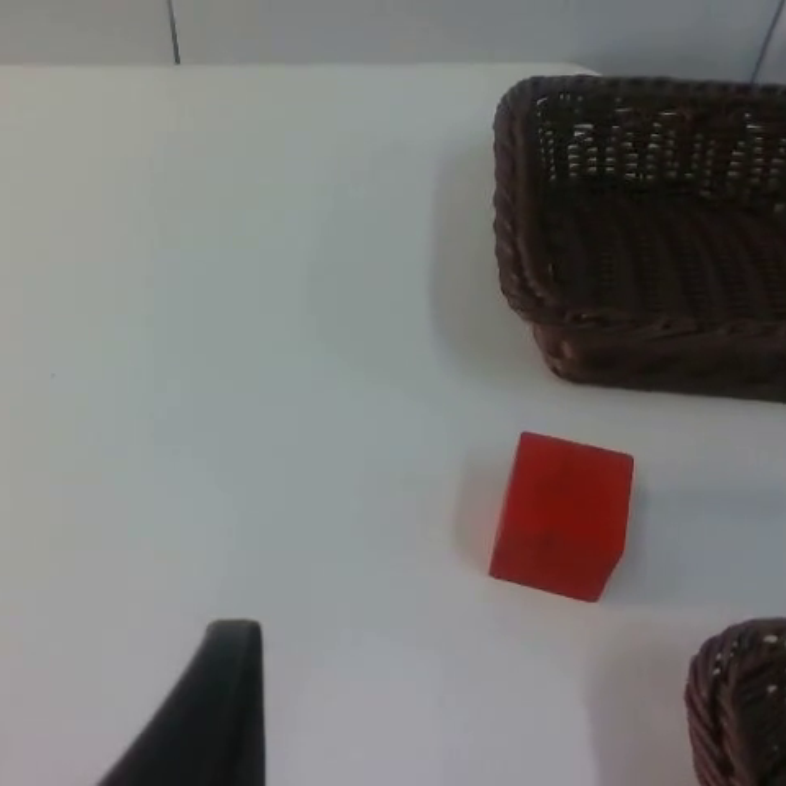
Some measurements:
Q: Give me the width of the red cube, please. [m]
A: About 0.050 metres
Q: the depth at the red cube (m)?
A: About 0.417 metres
